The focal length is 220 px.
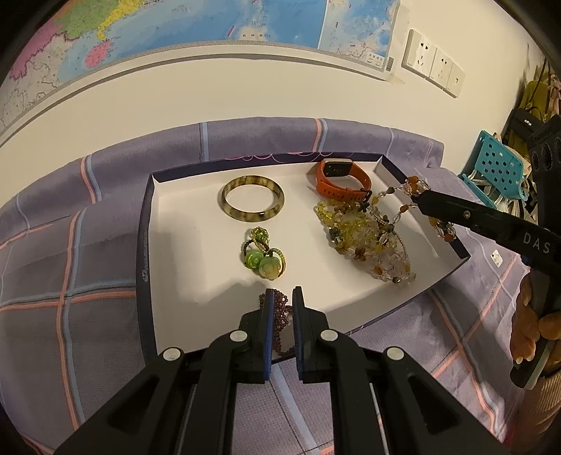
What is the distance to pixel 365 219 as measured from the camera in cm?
20.1

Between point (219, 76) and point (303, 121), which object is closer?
point (219, 76)

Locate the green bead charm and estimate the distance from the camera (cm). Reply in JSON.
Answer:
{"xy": [258, 254], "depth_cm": 16.1}

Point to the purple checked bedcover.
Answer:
(70, 245)

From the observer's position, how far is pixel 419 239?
214 mm

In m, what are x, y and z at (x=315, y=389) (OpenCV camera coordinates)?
(0.023, 0.097, 0.116)

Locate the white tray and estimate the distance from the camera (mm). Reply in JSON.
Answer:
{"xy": [195, 279], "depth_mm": 152}

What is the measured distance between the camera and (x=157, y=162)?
0.225m

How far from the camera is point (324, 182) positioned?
0.221 m

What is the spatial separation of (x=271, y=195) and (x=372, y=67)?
28.2cm

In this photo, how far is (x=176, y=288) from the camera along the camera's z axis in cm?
14.5

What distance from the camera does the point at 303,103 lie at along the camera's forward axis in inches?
10.48

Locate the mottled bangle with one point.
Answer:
[253, 198]

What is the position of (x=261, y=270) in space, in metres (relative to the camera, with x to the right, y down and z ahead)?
(-0.015, 0.021, 0.157)

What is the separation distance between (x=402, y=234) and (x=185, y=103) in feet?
0.995

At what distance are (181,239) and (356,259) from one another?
0.154 metres

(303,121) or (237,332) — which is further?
(303,121)

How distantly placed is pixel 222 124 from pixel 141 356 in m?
0.267

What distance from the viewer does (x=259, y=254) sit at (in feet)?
0.528

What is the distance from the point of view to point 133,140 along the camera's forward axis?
204mm

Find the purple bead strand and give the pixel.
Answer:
(278,317)

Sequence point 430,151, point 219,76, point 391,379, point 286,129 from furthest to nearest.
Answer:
1. point 430,151
2. point 286,129
3. point 219,76
4. point 391,379
